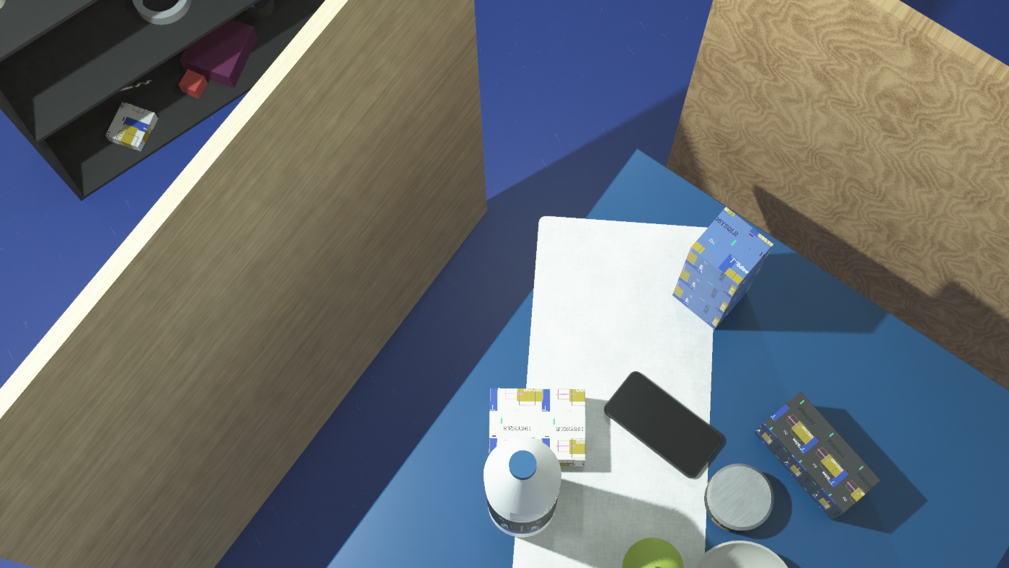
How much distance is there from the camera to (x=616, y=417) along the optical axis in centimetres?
180.3

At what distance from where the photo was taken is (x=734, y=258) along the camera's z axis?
165.4 centimetres

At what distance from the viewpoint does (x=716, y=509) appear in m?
1.741

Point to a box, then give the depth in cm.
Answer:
(816, 456), 171.9 cm

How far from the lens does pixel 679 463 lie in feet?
5.857

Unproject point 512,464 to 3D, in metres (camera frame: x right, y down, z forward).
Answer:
(0.008, 0.194, 1.482)

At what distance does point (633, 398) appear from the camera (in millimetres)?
1810

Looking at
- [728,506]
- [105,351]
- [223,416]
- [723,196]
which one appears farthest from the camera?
[723,196]

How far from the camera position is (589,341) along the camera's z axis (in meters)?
1.841

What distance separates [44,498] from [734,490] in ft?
2.754

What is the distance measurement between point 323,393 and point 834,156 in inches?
39.02

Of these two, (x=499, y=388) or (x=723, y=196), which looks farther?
(x=723, y=196)

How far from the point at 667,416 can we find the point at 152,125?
4.522ft

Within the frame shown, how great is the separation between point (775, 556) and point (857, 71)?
0.616 meters

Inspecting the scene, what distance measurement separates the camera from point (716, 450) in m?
1.798

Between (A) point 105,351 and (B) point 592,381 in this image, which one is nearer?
(A) point 105,351

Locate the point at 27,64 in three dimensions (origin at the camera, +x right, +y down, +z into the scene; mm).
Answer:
(-853, -393, 2467)

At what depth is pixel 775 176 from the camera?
7.012 feet
